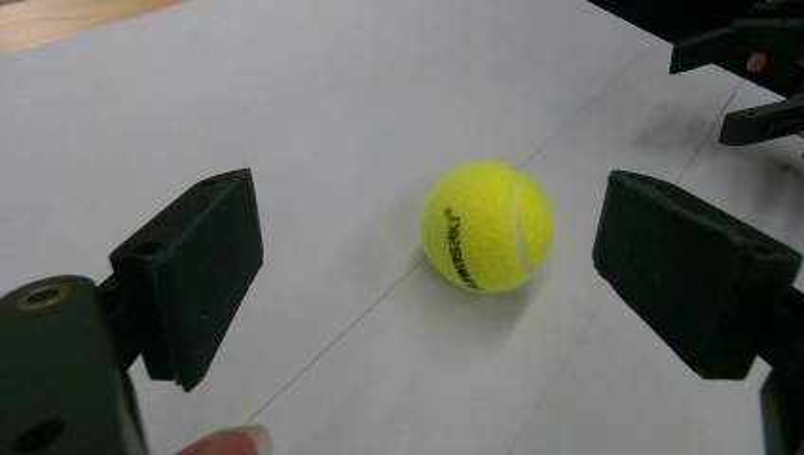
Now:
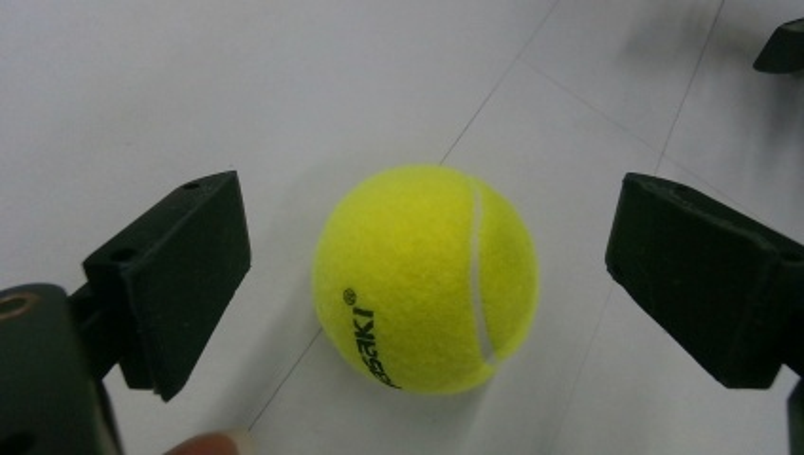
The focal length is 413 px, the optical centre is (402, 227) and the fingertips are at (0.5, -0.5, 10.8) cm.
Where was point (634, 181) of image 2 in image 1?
[619, 178]
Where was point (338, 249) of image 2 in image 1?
[442, 191]
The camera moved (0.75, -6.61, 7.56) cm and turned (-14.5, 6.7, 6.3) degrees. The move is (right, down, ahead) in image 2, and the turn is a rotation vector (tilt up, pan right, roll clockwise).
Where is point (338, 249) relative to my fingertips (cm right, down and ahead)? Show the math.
Match in image 1: (442, 191)
Lens distortion: small
Corrected for the turn = (442, 191) rotated by (14.5, -6.7, -6.3) degrees = (384, 80)
Parallax in y = 80 - 249 = -169 px
Pixels from centre = 80 - 227 = -147 px
Depth = (focal length × move down - pixels from centre × move ahead) / parallax = (413 × (-6.61) - (-147) × 7.56) / (-169) = (-2729.93 - (-1111.32)) / (-169) = -1618.61 / (-169) = 9.6 cm
Right of the camera = (x - centre x) × depth / focal length = (338 - 402) × 9.6 / 413 = -1.5 cm
Down from the camera = (y - centre y) × depth / focal length = (249 - 227) × 9.6 / 413 = 0.5 cm
From the fingertips = (right, down, depth) - fingertips = (-1.5, 0.5, 9.6) - (0.5, -0.5, 10.8) = (-2.0, 1.0, -1.2) cm
Between the fingers? yes
